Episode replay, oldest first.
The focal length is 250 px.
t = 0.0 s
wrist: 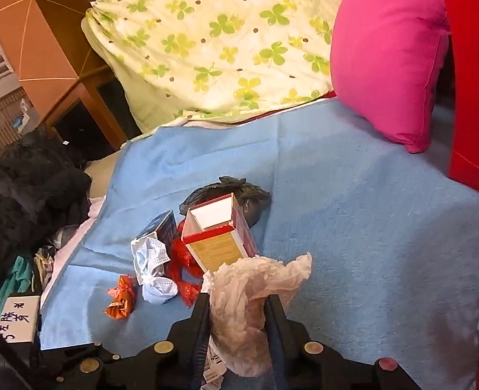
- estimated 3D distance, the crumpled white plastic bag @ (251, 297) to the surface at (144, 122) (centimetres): 113.9
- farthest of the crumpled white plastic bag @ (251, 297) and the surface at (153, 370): crumpled white plastic bag @ (251, 297)
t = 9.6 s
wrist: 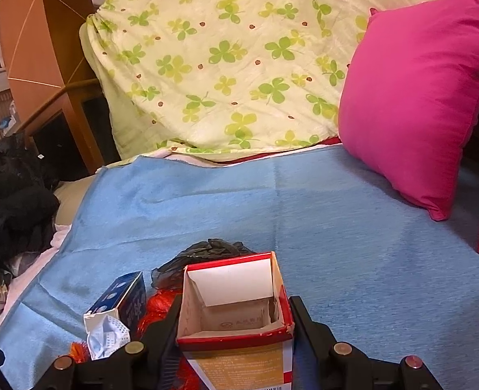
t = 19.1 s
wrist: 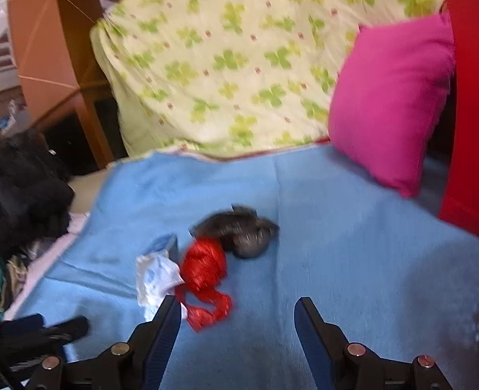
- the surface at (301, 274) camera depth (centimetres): 26.3
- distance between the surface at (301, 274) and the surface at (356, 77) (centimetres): 42.5
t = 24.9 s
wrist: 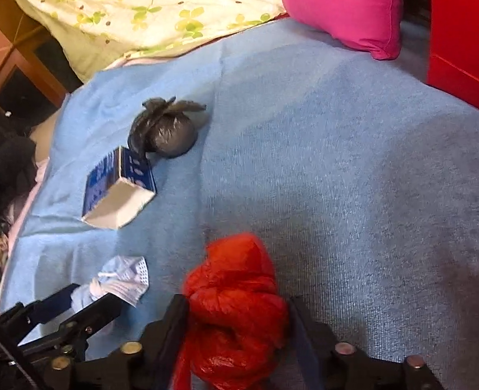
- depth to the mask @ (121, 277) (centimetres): 17.1
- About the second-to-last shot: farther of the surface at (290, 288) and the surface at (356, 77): surface at (356, 77)
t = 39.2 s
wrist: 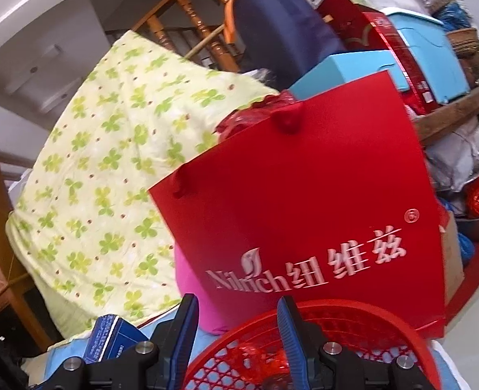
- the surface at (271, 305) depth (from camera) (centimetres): 28.0
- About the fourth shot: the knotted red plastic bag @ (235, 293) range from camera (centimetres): 10.3
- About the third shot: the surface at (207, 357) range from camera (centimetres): 19.7
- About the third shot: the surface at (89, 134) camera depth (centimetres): 90.7
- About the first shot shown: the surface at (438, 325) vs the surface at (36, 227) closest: surface at (438, 325)
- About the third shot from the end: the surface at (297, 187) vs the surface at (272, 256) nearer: surface at (272, 256)
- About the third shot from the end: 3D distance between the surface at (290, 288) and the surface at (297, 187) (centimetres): 24.3
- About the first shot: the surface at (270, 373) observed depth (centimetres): 15.8
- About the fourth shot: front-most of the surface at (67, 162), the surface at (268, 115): surface at (268, 115)
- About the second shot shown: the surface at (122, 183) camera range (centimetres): 57.3
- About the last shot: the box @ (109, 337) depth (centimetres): 15.1
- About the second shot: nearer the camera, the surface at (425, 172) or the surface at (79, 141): surface at (425, 172)
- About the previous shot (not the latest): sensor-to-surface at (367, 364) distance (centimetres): 5.9
